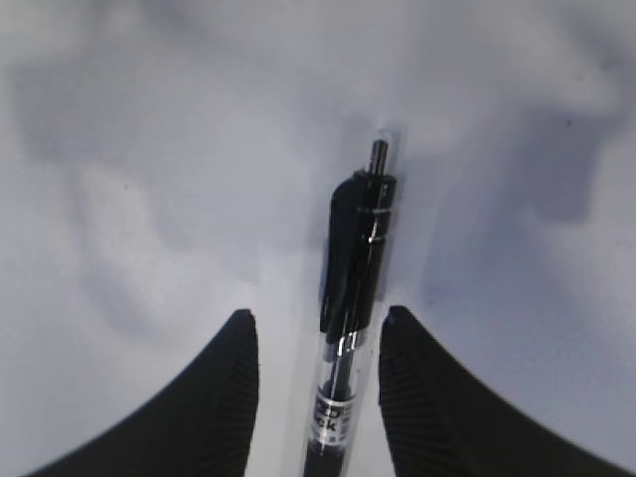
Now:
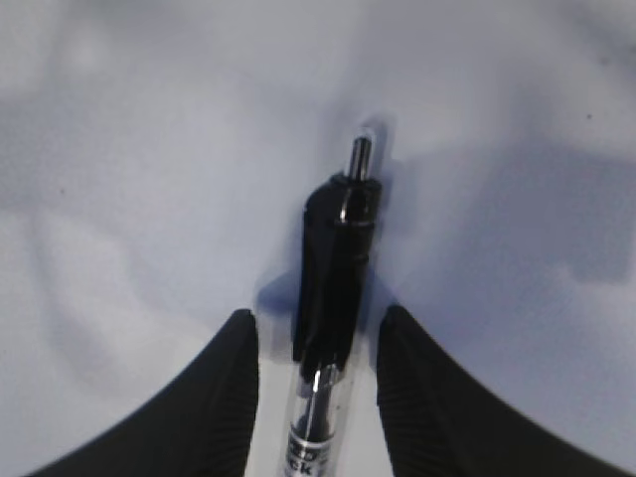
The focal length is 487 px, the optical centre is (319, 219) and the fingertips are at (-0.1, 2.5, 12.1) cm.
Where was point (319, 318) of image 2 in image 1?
[343, 290]
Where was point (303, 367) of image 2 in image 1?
[329, 335]
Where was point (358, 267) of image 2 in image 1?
[377, 247]
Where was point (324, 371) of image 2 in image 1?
[347, 337]
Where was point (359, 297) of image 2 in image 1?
[378, 273]
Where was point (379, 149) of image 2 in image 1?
[394, 149]
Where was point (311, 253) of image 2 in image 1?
[337, 237]
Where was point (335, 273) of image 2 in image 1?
[357, 252]
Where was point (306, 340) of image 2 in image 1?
[331, 311]
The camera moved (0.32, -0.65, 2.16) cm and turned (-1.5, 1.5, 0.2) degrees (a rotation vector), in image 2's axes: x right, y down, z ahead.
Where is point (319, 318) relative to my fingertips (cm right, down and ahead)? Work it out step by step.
Same point in image 1: (343, 290)
Lens distortion: small
With the camera's turn undone = (343, 290) rotated by (1.5, -1.5, -0.2) degrees = (330, 277)
Disparity in y = 277 - 318 = -41 px
Pixels from centre = 277 - 219 = 58 px
Depth = (focal length · move down - pixels from centre · move ahead) / disparity = (487 · (-0.65) - 58 · 2.16) / (-41) = (-316.55 - 125.28) / (-41) = -441.83 / (-41) = 10.8 cm
Right of the camera = (x - centre x) · depth / focal length = (319 - 319) · 10.8 / 487 = 0.0 cm
Down from the camera = (y - centre y) · depth / focal length = (318 - 219) · 10.8 / 487 = 2.2 cm
Offset = (right, down, depth) - fingertips = (0.0, 2.2, 10.8) - (-0.1, 2.5, 12.1) = (0.1, -0.3, -1.3) cm
Is that point where the fingertips would close? yes
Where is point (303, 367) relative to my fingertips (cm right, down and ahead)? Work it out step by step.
Same point in image 1: (329, 335)
Lens distortion: small
With the camera's turn undone = (329, 335) rotated by (1.5, -1.5, -0.2) degrees = (317, 322)
Disparity in y = 322 - 367 = -45 px
Pixels from centre = 322 - 219 = 103 px
Depth = (focal length · move down - pixels from centre · move ahead) / disparity = (487 · (-0.65) - 103 · 2.16) / (-45) = (-316.55 - 222.48) / (-45) = -539.03 / (-45) = 12.0 cm
Right of the camera = (x - centre x) · depth / focal length = (303 - 319) · 12.0 / 487 = -0.4 cm
Down from the camera = (y - centre y) · depth / focal length = (367 - 219) · 12.0 / 487 = 3.6 cm
Offset = (right, down, depth) - fingertips = (-0.4, 3.6, 12.0) - (-0.1, 2.5, 12.1) = (-0.3, 1.1, -0.1) cm
Is that point where the fingertips would close? yes
